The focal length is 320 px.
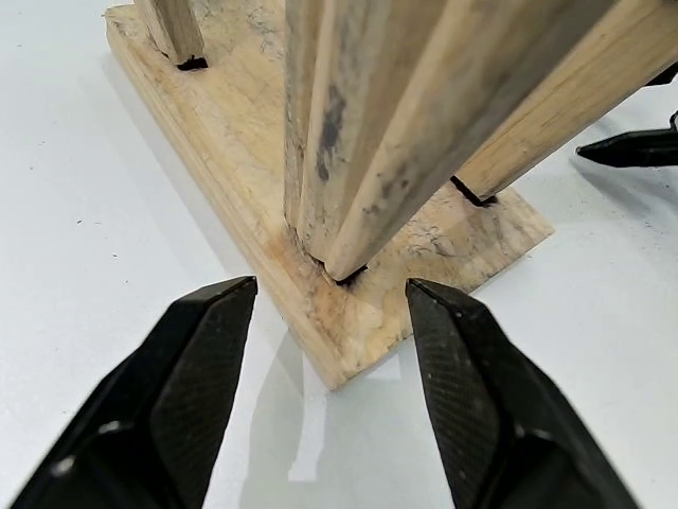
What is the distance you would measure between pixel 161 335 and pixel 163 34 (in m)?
0.17

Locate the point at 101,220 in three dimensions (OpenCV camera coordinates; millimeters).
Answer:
(-113, -24, 151)

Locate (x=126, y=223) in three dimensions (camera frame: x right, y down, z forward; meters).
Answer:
(-0.102, -0.023, 0.154)

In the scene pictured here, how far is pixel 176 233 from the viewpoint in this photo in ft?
0.51

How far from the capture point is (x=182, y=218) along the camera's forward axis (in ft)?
0.53

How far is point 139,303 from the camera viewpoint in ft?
0.45

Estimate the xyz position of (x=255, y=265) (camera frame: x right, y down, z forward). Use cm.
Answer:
(-3.9, -0.2, 14.5)

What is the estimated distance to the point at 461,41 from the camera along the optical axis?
4.5cm

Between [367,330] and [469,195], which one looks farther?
[469,195]

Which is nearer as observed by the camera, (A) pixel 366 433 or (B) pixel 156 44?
(A) pixel 366 433

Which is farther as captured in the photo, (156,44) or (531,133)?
(156,44)

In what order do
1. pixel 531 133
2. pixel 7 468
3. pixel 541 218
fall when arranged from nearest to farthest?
1. pixel 7 468
2. pixel 531 133
3. pixel 541 218

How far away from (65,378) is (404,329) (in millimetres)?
129

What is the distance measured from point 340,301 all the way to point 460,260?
0.201 feet

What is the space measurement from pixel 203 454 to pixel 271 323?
0.08 metres

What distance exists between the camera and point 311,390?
0.13m

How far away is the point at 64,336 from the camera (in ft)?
0.41

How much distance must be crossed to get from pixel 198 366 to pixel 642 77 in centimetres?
16.2

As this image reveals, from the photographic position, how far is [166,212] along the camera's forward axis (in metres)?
0.16

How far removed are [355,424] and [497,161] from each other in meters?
0.13

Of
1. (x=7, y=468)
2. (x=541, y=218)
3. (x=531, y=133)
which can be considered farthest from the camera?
(x=541, y=218)

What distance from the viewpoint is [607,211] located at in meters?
0.23

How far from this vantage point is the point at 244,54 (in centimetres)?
18.5
